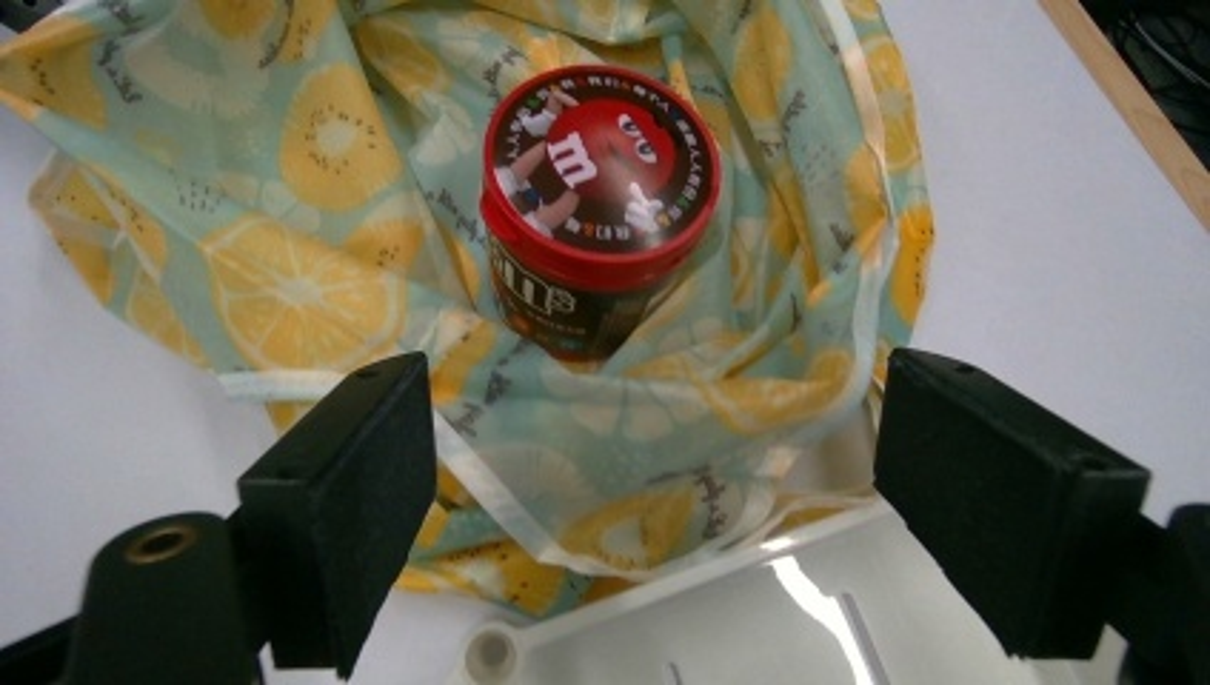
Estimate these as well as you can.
[INFO] grip width for the cartoon lid (inches): 2.4
[INFO] farther item, the cartoon lid vs the citrus-print cloth: citrus-print cloth
[INFO] line length the can at pixel (597, 198) to the citrus-print cloth at pixel (303, 107) (inches): 4.5
[INFO] lens-to-can distance (inches): 6.3
